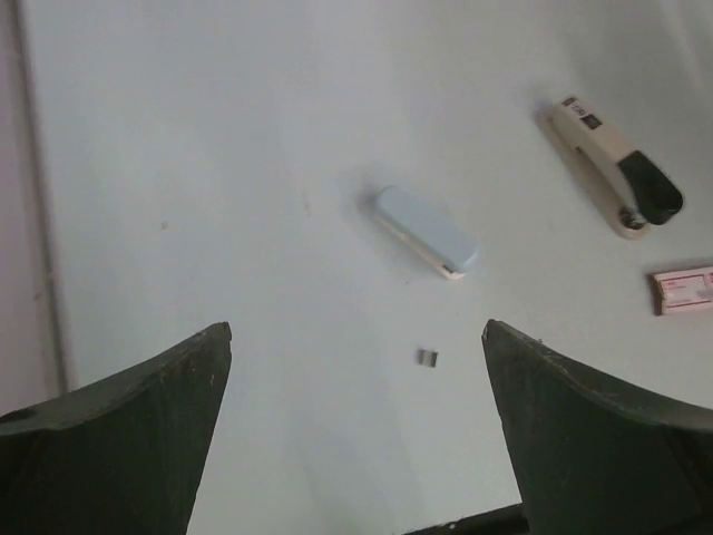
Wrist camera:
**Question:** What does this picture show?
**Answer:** A gripper's two dark fingers are over a pale surface holding a light blue bar-shaped object, a beige and black stapler, a small pink-and-white box and a tiny metallic piece.

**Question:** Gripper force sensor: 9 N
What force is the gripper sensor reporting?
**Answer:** The gripper force sensor reports 9 N.

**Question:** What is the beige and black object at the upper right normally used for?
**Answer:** Fastening sheets of paper together

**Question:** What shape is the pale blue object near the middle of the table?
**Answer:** It is an elongated rectangular bar with rounded edges.

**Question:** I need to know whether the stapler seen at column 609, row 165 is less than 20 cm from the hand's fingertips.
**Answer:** no

